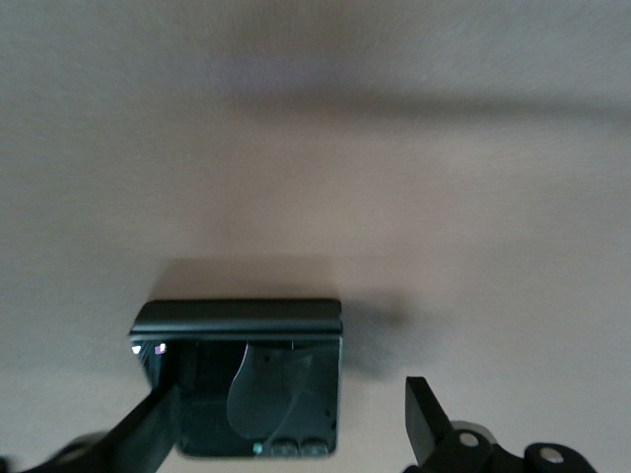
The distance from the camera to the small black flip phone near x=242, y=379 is 0.143 m.
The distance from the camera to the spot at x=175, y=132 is 0.106 m.
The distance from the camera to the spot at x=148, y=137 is 0.107 m.
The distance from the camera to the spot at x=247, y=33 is 0.093 m.
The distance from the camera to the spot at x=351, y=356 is 0.159 m.
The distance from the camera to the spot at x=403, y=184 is 0.116 m.
